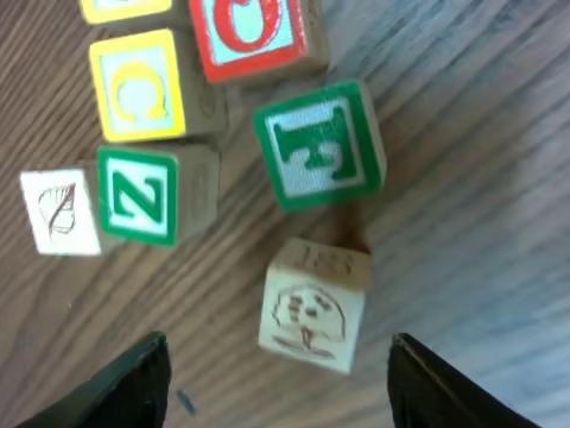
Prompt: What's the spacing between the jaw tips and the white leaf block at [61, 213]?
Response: ~93mm

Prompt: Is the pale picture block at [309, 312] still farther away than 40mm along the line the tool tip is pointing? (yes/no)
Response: no

